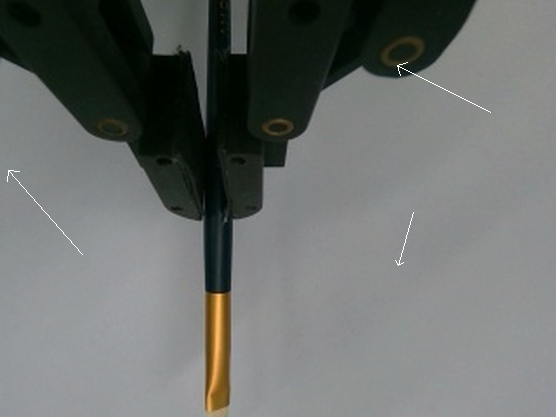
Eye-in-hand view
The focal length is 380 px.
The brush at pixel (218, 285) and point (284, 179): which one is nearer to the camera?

The brush at pixel (218, 285).

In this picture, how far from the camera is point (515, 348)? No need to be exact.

6 inches.

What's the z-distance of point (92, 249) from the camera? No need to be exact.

5 inches.

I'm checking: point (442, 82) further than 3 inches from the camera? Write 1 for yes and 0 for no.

1

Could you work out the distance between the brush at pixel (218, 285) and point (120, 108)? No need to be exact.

2 inches.

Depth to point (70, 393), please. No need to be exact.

5 inches.

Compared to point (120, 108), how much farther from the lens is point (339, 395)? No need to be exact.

3 inches.

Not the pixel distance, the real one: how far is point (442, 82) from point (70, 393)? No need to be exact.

7 inches.

